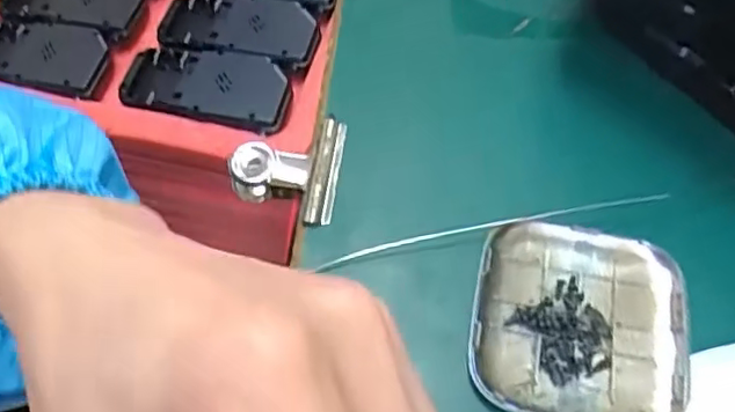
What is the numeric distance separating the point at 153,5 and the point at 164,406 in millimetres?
450

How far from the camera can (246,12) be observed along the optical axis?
0.508 m

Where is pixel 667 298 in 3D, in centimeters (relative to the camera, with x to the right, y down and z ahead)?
(10.2, 3.1, 25.9)

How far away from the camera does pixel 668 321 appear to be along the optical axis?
25.6 cm

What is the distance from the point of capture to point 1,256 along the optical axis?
0.620ft

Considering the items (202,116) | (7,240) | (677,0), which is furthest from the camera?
(202,116)

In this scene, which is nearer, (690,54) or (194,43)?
(690,54)

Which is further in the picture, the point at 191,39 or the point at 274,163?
the point at 191,39

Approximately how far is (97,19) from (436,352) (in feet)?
1.244

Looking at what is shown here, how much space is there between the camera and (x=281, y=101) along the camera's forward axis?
46.6 centimetres

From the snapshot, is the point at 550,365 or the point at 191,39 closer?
the point at 550,365

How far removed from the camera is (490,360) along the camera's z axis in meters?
0.252

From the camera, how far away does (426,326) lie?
26.7 centimetres

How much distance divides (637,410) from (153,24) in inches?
16.78

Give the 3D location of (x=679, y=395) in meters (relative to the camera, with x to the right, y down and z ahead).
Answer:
(0.100, 0.061, 0.245)

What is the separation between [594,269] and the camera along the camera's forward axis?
269 mm

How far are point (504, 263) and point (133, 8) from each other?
370 mm

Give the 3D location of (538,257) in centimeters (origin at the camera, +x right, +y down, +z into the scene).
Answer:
(6.2, 1.9, 27.2)

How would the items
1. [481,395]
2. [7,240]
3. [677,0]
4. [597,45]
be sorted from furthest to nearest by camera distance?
[597,45], [677,0], [481,395], [7,240]

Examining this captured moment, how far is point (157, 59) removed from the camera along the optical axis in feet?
1.639

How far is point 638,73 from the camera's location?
34.0 cm

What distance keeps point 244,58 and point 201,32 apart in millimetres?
46
